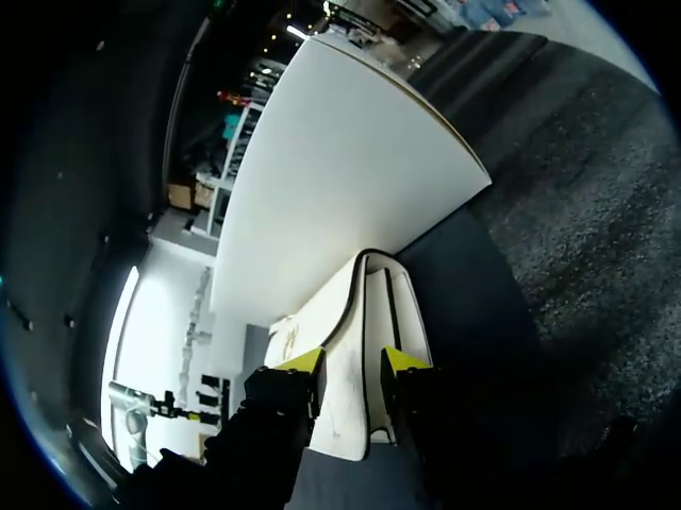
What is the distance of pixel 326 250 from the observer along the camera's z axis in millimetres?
186

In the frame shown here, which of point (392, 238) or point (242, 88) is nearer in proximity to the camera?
point (392, 238)

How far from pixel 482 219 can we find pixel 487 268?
35 millimetres

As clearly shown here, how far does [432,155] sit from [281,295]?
213 mm

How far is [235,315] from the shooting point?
30.5 cm

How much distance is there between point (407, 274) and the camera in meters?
0.17

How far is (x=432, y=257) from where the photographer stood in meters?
0.16

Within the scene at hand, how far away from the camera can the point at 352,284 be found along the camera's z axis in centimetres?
14.2

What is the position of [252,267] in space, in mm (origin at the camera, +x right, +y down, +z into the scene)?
(-95, 3, 201)

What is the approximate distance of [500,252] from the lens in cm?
11.5

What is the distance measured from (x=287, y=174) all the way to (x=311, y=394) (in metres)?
0.12

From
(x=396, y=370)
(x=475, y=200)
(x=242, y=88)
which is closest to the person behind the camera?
(x=396, y=370)

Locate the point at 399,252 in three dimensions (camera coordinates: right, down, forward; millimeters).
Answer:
(42, -11, 199)

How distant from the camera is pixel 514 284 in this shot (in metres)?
0.10

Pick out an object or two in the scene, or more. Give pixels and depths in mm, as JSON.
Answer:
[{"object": "white bag", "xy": [351, 319], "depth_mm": 131}]

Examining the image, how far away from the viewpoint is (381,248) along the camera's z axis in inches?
7.41

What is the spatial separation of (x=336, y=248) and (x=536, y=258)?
0.478 ft

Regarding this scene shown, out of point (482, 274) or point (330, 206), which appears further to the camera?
point (330, 206)
